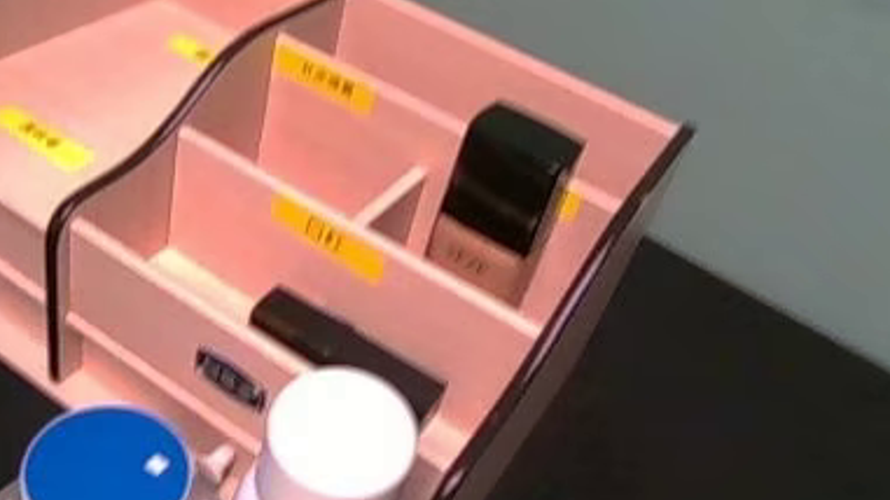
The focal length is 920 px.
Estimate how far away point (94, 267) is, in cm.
33.0
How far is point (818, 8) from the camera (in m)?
0.453
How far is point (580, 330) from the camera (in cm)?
36.2
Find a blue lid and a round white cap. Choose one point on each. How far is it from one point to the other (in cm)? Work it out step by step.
Blue lid: at (103, 470), depth ≈ 29.4 cm
Round white cap: at (342, 431), depth ≈ 21.0 cm
Gap in the image plane ≈ 8.1 cm
Depth gap = 29.4 - 21.0 = 8.4 cm
Total distance = √(gap in the image plane² + depth gap²) = √(8.1² + 8.4²) = 11.7 cm
